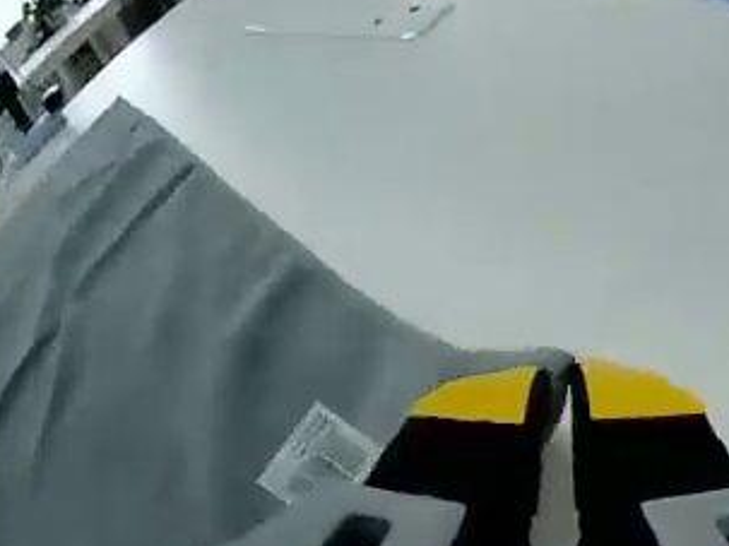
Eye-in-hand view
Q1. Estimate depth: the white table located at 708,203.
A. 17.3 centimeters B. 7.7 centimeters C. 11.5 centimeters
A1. A. 17.3 centimeters

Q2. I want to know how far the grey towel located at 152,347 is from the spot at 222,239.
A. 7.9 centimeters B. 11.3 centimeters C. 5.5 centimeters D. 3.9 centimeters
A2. A. 7.9 centimeters

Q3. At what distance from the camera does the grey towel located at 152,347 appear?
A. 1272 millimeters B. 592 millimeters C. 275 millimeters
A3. C. 275 millimeters

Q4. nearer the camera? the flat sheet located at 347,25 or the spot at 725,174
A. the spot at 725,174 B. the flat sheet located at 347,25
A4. A. the spot at 725,174

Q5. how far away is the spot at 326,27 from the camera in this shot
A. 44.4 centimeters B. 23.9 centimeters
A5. A. 44.4 centimeters

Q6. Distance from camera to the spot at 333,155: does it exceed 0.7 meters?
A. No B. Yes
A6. A. No

